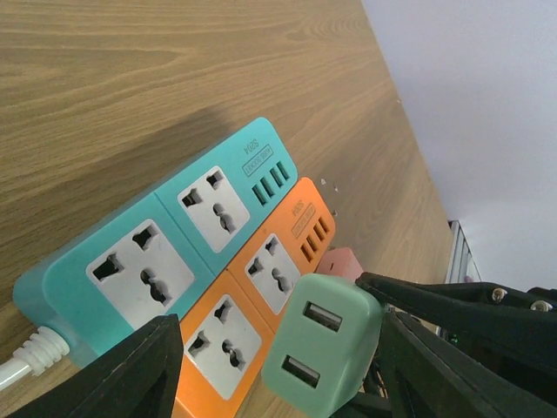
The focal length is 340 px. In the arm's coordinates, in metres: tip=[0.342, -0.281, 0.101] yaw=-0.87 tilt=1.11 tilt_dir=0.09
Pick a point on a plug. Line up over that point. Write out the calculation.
Plug: pixel (325, 341)
Spot straight below the gripper: (124, 340)
Offset right in the picture ≈ 0.017 m
Offset up in the picture ≈ -0.002 m
Picture right, in the arm's axes = (cos(yaw), sin(yaw)) = (cos(-0.87), sin(-0.87)) = (0.645, -0.764)
Picture up, in the arm's axes = (-sin(yaw), cos(yaw)) = (0.764, 0.645)
Move = offset right · picture right + offset up · picture up = 0.017 · (0.645, -0.764) + (-0.002) · (0.764, 0.645) = (0.009, -0.014) m
Goal = tip + move = (0.342, -0.281) + (0.009, -0.014) = (0.351, -0.295) m
Length of the move = √(0.009² + (-0.014)²) = 0.017 m
Lined up before the move (within 0.02 m)? 0.017 < 0.02, so yes
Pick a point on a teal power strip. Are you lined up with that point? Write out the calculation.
Teal power strip: pixel (136, 267)
Spot straight below the gripper: (124, 340)
Offset right in the picture ≈ -0.015 m, ignoring height (the point only appears right of the landing spot because of the viewpoint)
Offset up in the picture ≈ 0.026 m
Picture right, in the arm's axes = (cos(yaw), sin(yaw)) = (cos(-0.87), sin(-0.87)) = (0.645, -0.764)
Picture up, in the arm's axes = (-sin(yaw), cos(yaw)) = (0.764, 0.645)
Move = offset right · picture right + offset up · picture up = -0.015 · (0.645, -0.764) + 0.026 · (0.764, 0.645) = (0.010, 0.028) m
Goal = tip + move = (0.342, -0.281) + (0.010, 0.028) = (0.352, -0.253) m
Length of the move = √(0.010² + 0.028²) = 0.030 m
Lined up (within 0.02 m)? 0.030 ≥ 0.02, so no
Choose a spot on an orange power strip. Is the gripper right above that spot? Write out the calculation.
Orange power strip: pixel (300, 224)
Spot straight below the gripper: (124, 340)
Offset right in the picture ≈ 0.089 m
Offset up in the picture ≈ 0.070 m
Picture right, in the arm's axes = (cos(yaw), sin(yaw)) = (cos(-0.87), sin(-0.87)) = (0.645, -0.764)
Picture up, in the arm's axes = (-sin(yaw), cos(yaw)) = (0.764, 0.645)
Move = offset right · picture right + offset up · picture up = 0.089 · (0.645, -0.764) + 0.070 · (0.764, 0.645) = (0.111, -0.023) m
Goal = tip + move = (0.342, -0.281) + (0.111, -0.023) = (0.453, -0.304) m
Length of the move = √(0.111² + (-0.023)²) = 0.113 m
Lined up (within 0.02 m)? 0.113 ≥ 0.02, so no
